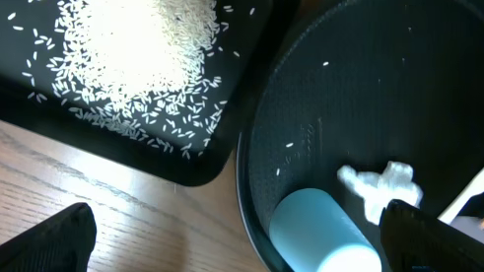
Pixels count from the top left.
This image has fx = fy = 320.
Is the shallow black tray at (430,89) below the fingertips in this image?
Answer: No.
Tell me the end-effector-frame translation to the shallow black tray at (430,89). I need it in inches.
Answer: 7.8 inches to the right, 2.3 inches down, 9.2 inches forward.
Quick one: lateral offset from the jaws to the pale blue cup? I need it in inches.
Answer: 2.6 inches to the right.
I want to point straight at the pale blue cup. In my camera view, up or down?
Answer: Down.
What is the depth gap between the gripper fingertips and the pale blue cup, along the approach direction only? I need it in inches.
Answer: 4.1 inches.
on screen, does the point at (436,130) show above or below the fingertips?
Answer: Above.
